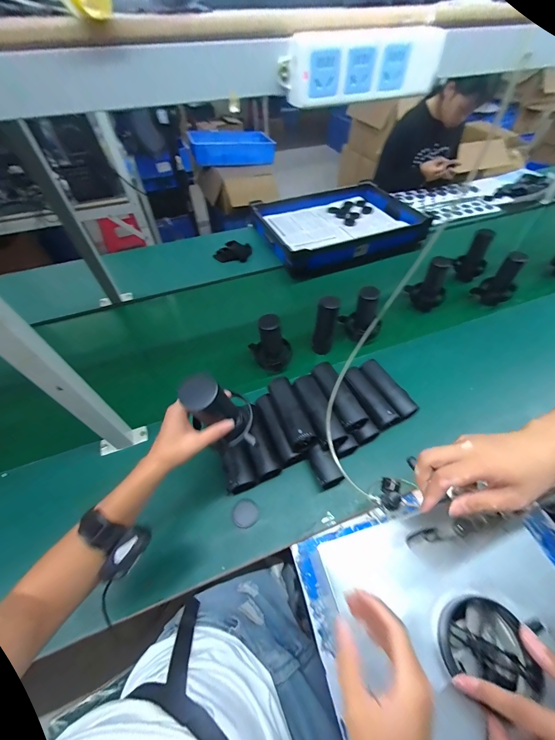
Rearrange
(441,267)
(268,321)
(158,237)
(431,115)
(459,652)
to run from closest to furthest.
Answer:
1. (459,652)
2. (268,321)
3. (441,267)
4. (431,115)
5. (158,237)

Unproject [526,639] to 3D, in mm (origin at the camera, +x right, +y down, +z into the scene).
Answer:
(279, 302, 317)

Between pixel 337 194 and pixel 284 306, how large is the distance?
937 mm

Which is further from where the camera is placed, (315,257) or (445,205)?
(445,205)

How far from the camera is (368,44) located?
29.1 centimetres

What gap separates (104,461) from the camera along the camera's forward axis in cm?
72.1

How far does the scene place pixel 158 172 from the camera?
2133 millimetres

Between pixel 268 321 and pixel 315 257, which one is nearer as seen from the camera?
pixel 268 321

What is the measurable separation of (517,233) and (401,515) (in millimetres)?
1776

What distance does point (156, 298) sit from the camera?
1008 mm

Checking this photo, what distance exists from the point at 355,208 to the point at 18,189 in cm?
171.6

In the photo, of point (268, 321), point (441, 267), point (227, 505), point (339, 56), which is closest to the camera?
point (339, 56)

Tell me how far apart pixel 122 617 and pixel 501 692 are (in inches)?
20.72

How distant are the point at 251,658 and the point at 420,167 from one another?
1922 mm

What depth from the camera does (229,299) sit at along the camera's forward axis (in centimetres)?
112.6

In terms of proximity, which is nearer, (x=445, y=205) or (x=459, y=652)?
(x=459, y=652)

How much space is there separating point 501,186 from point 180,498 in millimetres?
2075

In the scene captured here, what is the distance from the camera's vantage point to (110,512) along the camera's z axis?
387 millimetres

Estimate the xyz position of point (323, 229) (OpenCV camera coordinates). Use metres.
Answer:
(0.197, -0.604, 1.214)

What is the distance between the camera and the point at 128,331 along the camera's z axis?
1063mm

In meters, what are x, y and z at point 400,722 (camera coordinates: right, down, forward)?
(0.101, 0.287, 0.231)

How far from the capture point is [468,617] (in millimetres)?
369

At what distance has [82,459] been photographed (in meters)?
0.696
